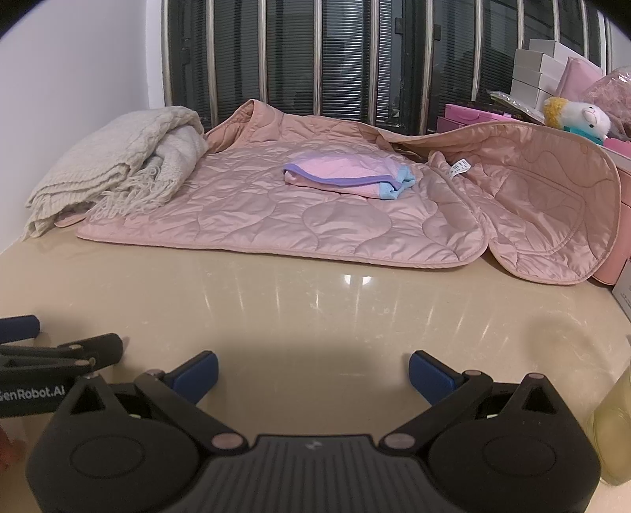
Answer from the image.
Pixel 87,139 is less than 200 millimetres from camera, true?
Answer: No
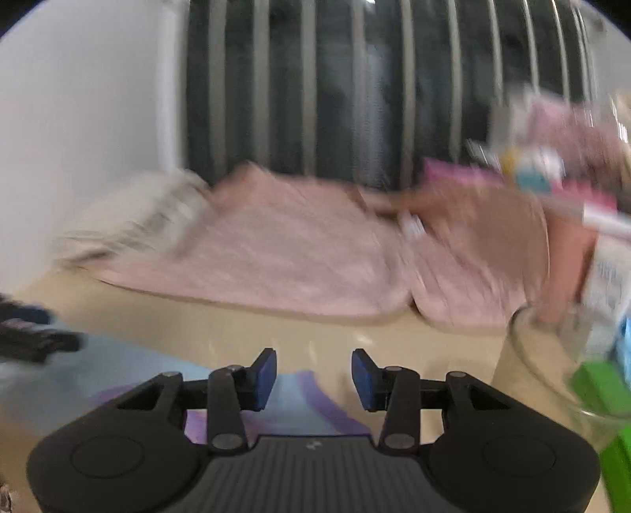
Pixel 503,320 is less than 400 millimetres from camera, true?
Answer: Yes
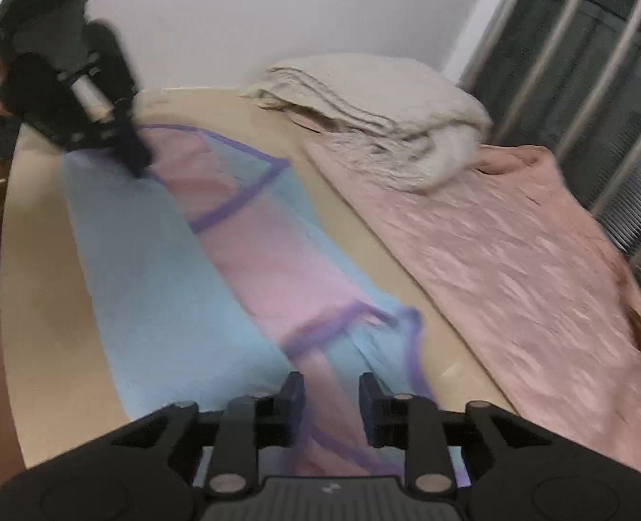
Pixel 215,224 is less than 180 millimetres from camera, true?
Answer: No
